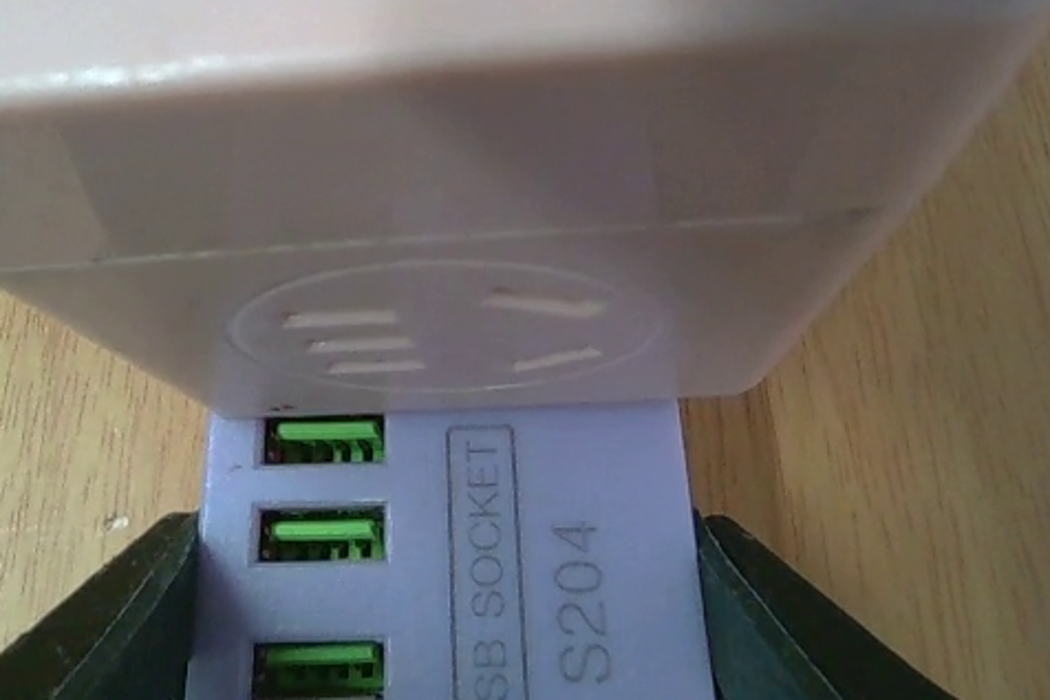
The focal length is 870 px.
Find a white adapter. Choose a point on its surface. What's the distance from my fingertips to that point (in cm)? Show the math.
Where the fingertips would meet: at (447, 564), depth ≈ 9.5 cm
White adapter: at (451, 599), depth ≈ 7.9 cm
Forward = object depth - fingertip depth = 7.9 - 9.5 = -1.6 cm
Right of the fingertips ≈ 0.0 cm
Down from the fingertips ≈ -0.2 cm
Straight-line distance = sqrt(forward^2 + right^2 + down^2) = sqrt((-1.6)^2 + 0.0^2 + (-0.2)^2) = 1.6 cm
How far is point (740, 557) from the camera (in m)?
0.08
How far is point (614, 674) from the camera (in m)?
0.07
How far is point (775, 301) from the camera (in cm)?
5.8
